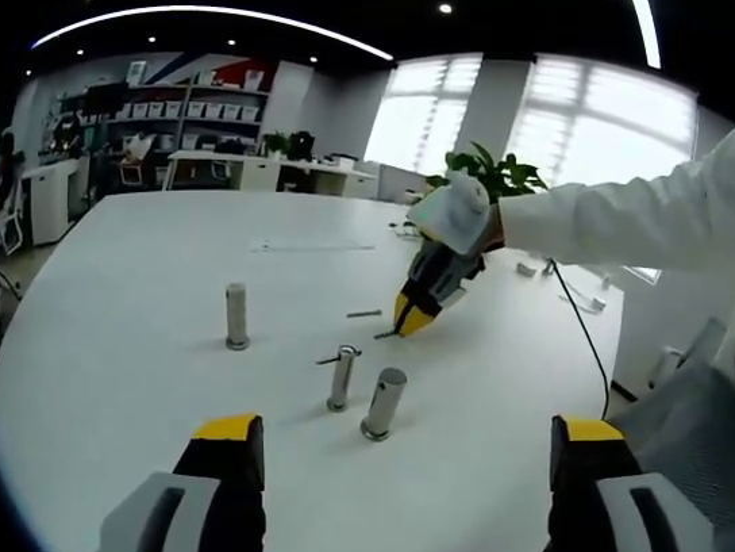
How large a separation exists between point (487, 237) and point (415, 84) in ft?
13.82

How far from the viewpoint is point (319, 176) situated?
11.983 ft

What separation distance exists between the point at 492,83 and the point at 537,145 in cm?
95.0

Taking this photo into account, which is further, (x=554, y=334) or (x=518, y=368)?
(x=554, y=334)

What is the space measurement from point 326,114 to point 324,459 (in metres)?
6.04

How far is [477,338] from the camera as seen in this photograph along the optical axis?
1.279 ft

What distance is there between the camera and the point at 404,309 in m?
0.35

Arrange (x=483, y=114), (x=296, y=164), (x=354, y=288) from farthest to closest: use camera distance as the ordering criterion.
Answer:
(x=296, y=164) > (x=483, y=114) > (x=354, y=288)

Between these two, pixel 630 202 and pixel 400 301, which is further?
pixel 400 301

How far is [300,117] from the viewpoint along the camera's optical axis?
4.83 m

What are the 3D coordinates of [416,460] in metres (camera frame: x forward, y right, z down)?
(0.190, 0.035, 0.146)

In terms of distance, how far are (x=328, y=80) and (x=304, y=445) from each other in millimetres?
6165

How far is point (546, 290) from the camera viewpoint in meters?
0.74

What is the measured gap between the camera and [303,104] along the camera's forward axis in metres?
4.75

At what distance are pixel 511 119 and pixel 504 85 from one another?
45.9cm

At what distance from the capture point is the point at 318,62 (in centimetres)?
441.5

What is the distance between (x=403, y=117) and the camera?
3652 mm

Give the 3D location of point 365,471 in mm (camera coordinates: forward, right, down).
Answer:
(174, -6, 142)

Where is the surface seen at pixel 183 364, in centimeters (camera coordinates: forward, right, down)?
(22.0, -17.8, 7.9)

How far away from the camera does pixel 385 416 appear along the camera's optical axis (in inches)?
7.76

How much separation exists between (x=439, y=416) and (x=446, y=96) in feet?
12.43

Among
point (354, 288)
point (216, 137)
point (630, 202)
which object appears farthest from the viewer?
point (216, 137)

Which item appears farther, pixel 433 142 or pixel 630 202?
pixel 433 142
